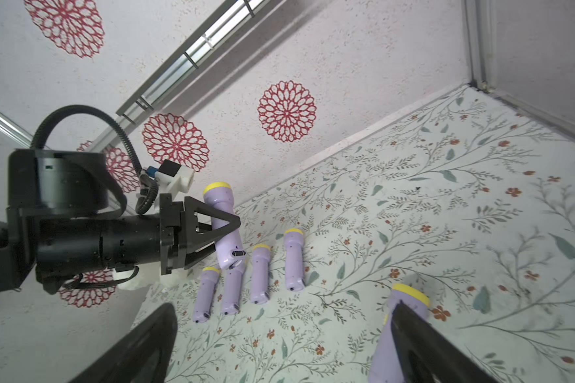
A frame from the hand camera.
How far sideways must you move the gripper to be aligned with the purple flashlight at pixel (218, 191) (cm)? Should be 10 cm left.
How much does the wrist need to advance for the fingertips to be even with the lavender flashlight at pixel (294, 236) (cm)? 33 cm in the pointing direction.
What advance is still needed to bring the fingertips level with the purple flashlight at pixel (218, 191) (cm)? Roughly 23 cm.
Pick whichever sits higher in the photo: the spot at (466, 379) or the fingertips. In the photo, the fingertips appear higher than the spot at (466, 379).
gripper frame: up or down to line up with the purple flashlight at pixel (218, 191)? The gripper should go down.
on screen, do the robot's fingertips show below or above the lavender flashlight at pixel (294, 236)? In the image, the robot's fingertips are below the lavender flashlight at pixel (294, 236).
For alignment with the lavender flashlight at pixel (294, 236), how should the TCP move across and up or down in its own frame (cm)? It's 2 cm right and 21 cm down.
